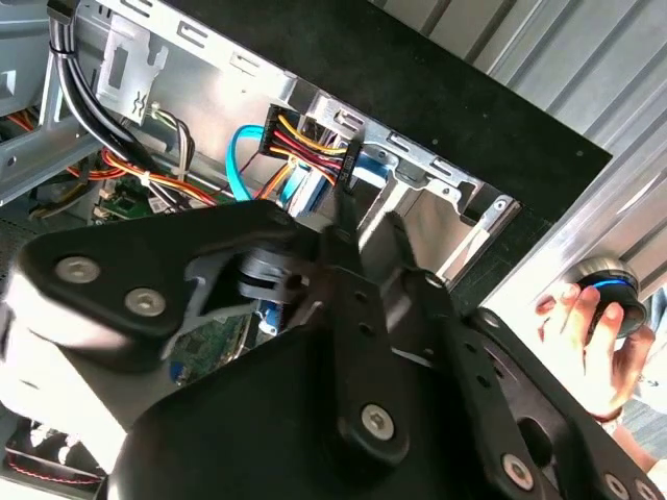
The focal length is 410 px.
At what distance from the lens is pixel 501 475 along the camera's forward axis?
0.064m

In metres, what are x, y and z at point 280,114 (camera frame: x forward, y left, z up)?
(0.192, 0.024, 0.062)

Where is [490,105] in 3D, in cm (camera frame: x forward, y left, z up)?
(16.0, -6.1, 5.5)

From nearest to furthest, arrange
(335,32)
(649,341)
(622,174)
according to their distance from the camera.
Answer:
(335,32) → (622,174) → (649,341)

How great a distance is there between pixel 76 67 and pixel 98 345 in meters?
0.191

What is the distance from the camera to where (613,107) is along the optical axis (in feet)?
1.057

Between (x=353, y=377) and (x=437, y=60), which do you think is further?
(x=437, y=60)

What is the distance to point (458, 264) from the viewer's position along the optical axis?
204mm

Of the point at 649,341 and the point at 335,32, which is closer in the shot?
the point at 335,32

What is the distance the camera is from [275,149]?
0.193m

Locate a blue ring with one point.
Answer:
[615,281]

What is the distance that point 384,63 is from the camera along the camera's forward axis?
154 millimetres

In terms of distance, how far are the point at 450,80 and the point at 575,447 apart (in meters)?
0.127

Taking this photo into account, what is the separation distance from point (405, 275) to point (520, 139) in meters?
0.085

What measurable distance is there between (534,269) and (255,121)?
0.297 metres

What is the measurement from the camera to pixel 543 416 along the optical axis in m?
0.094

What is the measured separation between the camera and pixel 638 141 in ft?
1.098

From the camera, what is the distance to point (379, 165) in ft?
0.631
